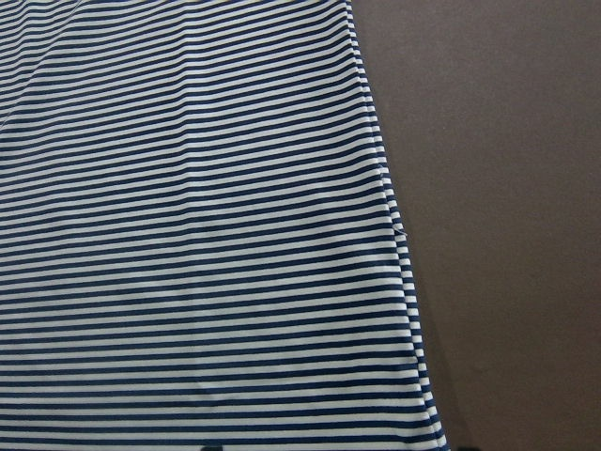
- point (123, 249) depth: 10 inches
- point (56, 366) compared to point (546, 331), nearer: point (546, 331)
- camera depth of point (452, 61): 10 inches
